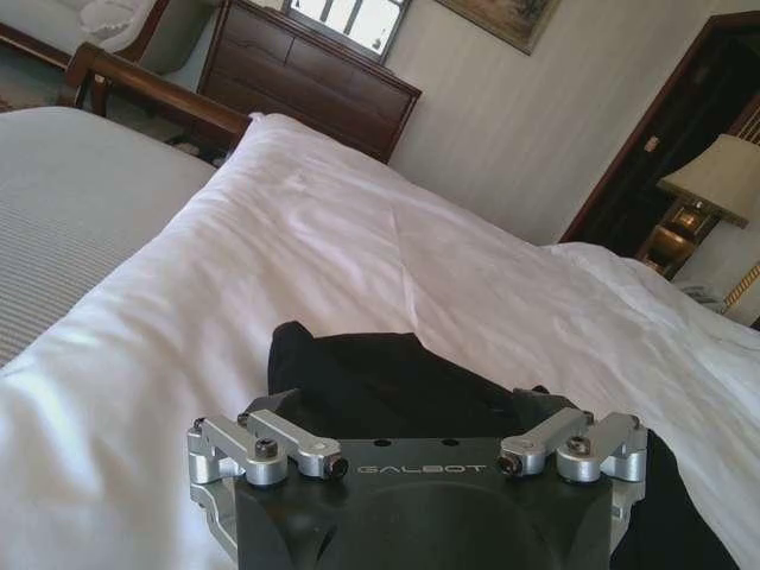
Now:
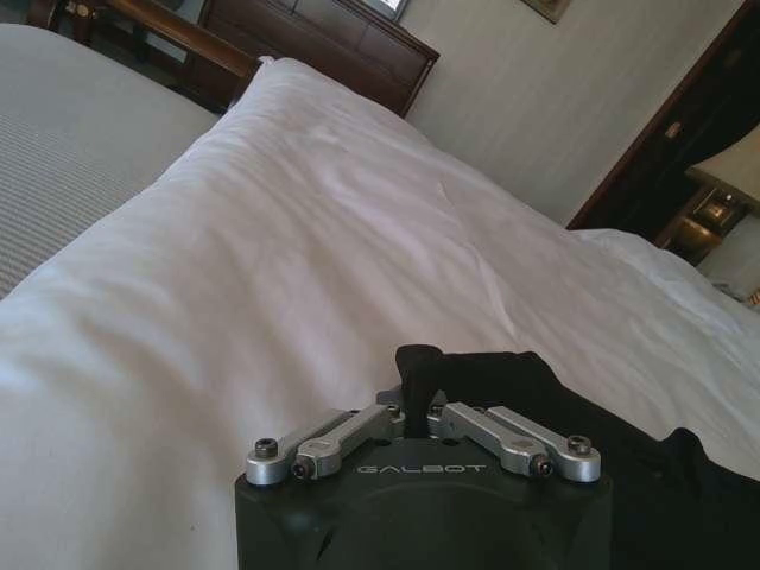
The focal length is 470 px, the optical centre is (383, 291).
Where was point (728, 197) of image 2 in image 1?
[698, 205]
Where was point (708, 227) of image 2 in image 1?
[682, 235]
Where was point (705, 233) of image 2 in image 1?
[680, 240]
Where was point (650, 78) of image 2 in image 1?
[625, 98]
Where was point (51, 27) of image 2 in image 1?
[76, 104]
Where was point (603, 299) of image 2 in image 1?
[532, 302]
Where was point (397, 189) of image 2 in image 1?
[348, 224]
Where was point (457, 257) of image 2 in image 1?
[387, 273]
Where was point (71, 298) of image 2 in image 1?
[112, 305]
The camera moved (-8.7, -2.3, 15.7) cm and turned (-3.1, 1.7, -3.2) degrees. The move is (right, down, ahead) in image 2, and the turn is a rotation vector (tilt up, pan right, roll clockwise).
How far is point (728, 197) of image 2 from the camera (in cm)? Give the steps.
Same point in image 1: (698, 205)
Lens distortion: small
Without the rotation = (698, 205) rotated by (3.1, -1.7, 3.2) degrees = (686, 198)
Shift in x = 686 - 728 = -42 px
Pixels from centre = 686 - 383 = 303 px
Depth = (focal length * move right - pixels from centre * move ahead) / shift = (470 * (-8.7) - 303 * 15.7) / (-42) = (-4089 - 4757.1) / (-42) = -8846.1 / (-42) = 210.6 cm
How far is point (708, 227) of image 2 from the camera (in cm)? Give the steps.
Same point in image 1: (682, 235)
Lens distortion: small
Without the rotation = (682, 235) rotated by (3.1, -1.7, 3.2) degrees = (668, 227)
Shift in x = 668 - 708 = -40 px
Pixels from centre = 668 - 383 = 285 px
Depth = (focal length * move right - pixels from centre * move ahead) / shift = (470 * (-8.7) - 285 * 15.7) / (-40) = (-4089 - 4474.5) / (-40) = -8563.5 / (-40) = 214.1 cm
